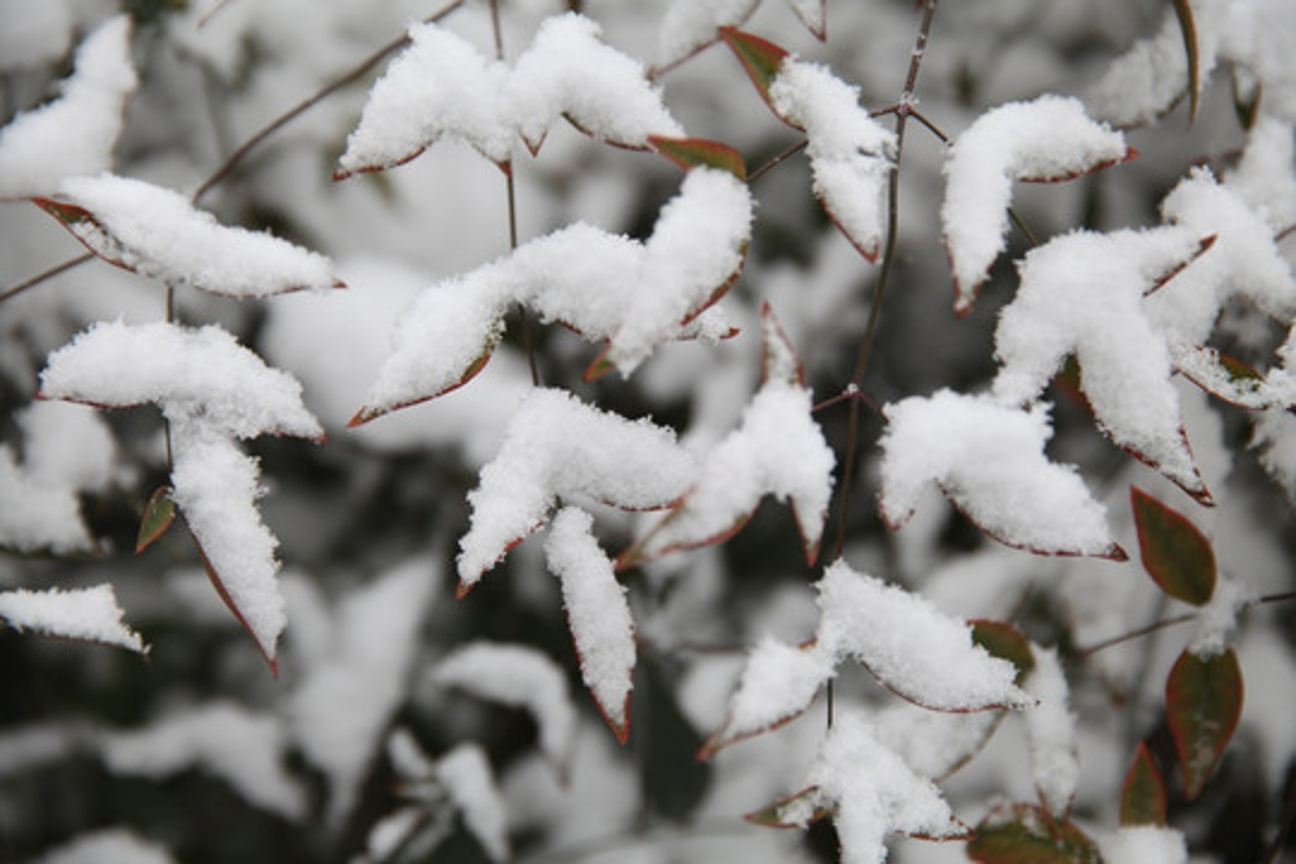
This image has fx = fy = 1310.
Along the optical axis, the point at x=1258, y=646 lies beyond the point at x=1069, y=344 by 0.15 m.
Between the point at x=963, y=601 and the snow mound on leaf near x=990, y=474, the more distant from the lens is the point at x=963, y=601.
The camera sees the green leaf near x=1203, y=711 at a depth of 0.30 m.
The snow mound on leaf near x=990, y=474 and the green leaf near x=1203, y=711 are 0.09 m apart.
